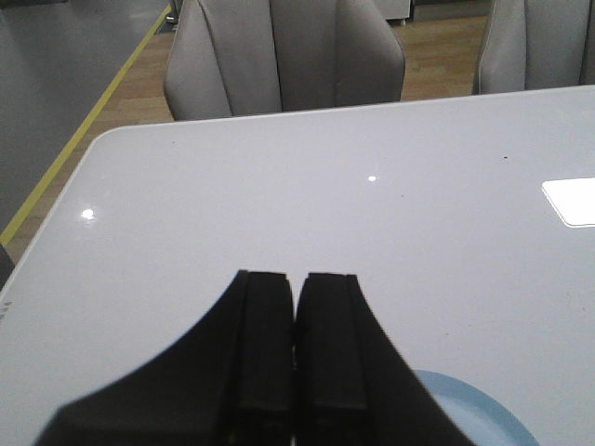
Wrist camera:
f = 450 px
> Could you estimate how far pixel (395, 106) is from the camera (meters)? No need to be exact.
About 0.75 m.
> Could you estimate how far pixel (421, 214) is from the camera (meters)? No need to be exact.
About 0.55 m.
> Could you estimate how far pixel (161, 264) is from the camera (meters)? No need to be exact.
About 0.53 m.
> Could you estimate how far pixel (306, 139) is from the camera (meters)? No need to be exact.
About 0.71 m.
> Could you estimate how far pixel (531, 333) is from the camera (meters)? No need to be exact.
About 0.42 m.
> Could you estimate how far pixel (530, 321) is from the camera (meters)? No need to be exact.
About 0.43 m.
